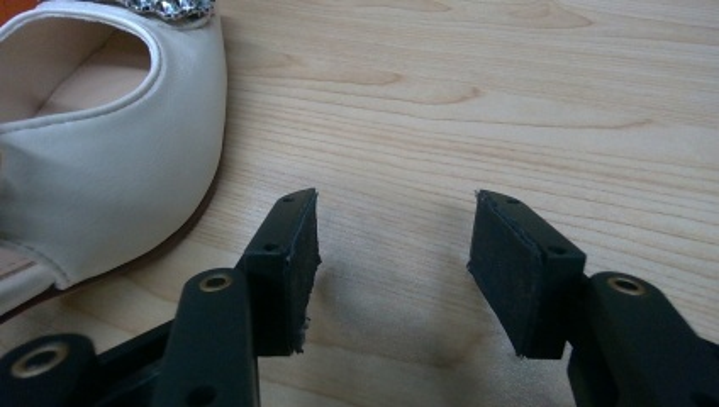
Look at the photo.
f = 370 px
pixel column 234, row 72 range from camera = 166 mm
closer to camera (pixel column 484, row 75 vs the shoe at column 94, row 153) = the shoe at column 94, row 153
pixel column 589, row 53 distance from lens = 164 mm
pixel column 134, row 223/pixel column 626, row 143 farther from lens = pixel column 626, row 143
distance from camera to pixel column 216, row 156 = 126 mm
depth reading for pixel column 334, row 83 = 159 mm
